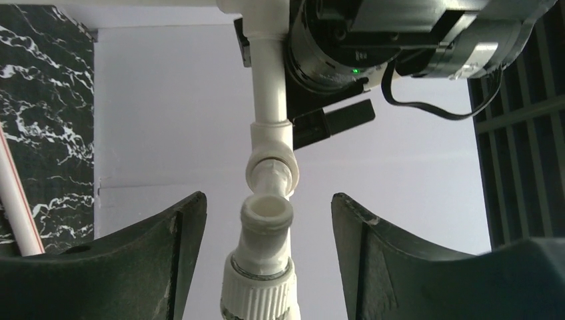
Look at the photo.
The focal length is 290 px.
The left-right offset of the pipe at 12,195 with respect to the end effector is 36.8 cm to the left.
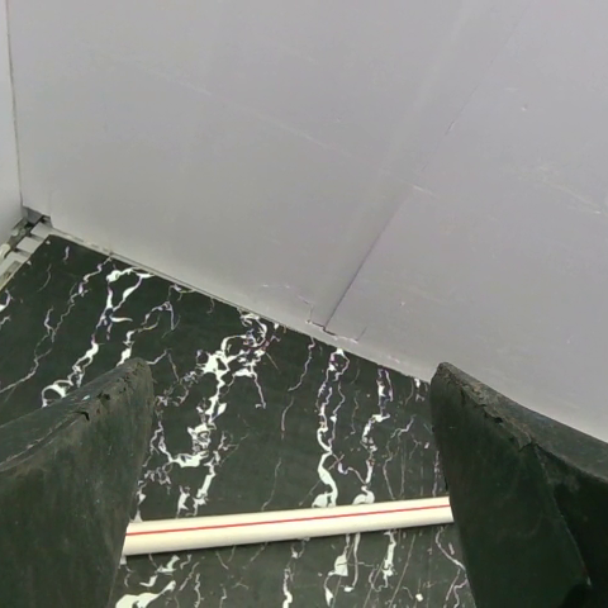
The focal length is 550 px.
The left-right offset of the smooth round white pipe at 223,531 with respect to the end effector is 6.1 cm to the left.
